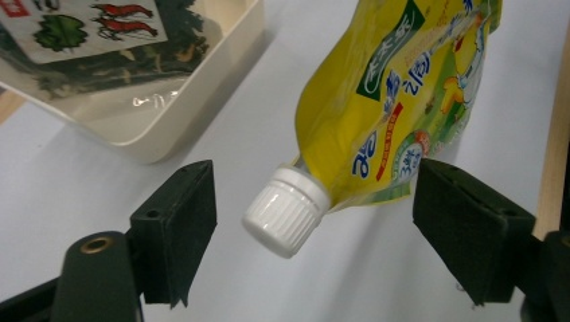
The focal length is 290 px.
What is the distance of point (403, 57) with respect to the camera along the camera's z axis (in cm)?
11.6

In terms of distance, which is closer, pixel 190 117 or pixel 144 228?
pixel 144 228

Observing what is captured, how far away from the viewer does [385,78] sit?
10.8 centimetres

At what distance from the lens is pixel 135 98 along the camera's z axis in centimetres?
30.1

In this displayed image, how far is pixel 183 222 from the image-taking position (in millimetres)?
74

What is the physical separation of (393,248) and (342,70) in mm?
172

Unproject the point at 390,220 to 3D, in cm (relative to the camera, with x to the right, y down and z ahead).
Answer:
(8.4, 4.8, 23.2)

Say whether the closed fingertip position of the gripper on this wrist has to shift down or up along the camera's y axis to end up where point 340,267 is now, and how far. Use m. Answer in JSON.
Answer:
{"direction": "down", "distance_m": 0.073}

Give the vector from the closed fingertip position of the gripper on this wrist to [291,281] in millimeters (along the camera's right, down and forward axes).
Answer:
(-5, 83, 105)

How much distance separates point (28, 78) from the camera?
24.0 cm

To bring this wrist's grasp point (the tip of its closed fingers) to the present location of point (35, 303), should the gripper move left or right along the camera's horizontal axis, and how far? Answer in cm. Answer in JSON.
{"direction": "left", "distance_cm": 5.9}

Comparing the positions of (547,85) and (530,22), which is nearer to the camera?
(547,85)

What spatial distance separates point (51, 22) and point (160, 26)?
7.1cm

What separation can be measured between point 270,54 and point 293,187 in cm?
27.0

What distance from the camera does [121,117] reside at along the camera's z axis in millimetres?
296

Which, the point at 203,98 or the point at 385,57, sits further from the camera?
the point at 203,98

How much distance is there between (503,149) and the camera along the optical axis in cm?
24.9

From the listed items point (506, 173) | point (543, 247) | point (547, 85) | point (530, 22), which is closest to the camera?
point (543, 247)

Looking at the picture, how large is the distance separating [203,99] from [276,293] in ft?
0.609

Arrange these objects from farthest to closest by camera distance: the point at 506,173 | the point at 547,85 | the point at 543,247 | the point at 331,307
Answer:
the point at 547,85, the point at 506,173, the point at 331,307, the point at 543,247

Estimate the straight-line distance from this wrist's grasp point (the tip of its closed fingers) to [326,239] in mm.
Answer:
131

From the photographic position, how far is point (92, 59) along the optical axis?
0.234 meters

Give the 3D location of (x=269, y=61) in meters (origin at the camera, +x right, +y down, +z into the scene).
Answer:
(-0.017, -0.110, 0.319)

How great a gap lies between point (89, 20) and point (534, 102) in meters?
0.380

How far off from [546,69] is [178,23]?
0.346 m

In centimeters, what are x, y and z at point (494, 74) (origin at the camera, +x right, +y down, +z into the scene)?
(20.5, -8.6, 28.4)

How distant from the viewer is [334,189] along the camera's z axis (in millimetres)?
92
